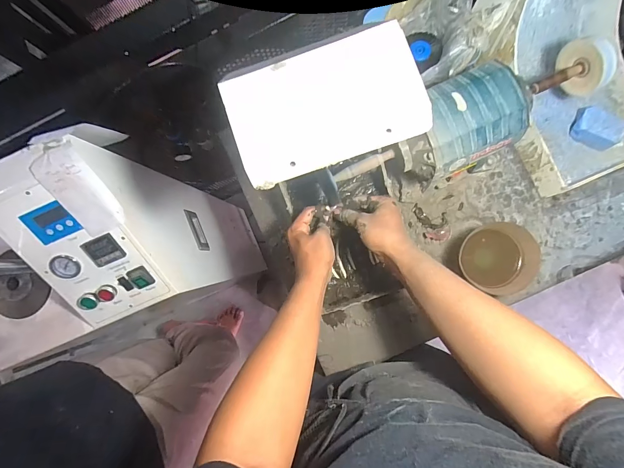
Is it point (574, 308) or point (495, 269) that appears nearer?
point (495, 269)

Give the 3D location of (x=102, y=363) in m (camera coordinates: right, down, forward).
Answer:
(-0.454, 0.280, 0.702)

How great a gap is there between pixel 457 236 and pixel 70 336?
762 mm

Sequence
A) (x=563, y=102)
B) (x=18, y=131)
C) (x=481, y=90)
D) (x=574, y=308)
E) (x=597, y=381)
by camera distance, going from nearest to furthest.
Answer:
(x=597, y=381)
(x=481, y=90)
(x=18, y=131)
(x=563, y=102)
(x=574, y=308)

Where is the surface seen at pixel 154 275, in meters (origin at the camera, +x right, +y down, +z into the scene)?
(-0.282, 0.074, 0.580)

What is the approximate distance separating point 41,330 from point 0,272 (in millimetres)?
156

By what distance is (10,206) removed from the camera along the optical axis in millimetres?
494

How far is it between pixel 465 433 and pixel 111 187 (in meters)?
0.58

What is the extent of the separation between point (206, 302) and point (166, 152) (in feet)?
2.65

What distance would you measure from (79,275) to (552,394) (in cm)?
68.0

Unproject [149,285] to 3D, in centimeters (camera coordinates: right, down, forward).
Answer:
(-29.3, 9.3, 58.5)

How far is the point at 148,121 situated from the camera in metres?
0.61

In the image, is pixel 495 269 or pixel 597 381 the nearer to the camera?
pixel 597 381

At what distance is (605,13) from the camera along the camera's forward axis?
0.53 metres

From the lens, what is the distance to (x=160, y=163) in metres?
0.68

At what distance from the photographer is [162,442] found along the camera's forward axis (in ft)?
1.97

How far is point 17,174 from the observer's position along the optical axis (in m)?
0.48

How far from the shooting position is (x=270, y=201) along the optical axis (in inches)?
25.56

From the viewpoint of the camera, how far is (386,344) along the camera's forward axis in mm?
640

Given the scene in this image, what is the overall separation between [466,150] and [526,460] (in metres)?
0.37

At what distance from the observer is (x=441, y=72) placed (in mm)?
561

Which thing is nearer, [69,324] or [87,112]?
[87,112]

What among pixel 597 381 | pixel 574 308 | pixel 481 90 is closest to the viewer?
pixel 597 381
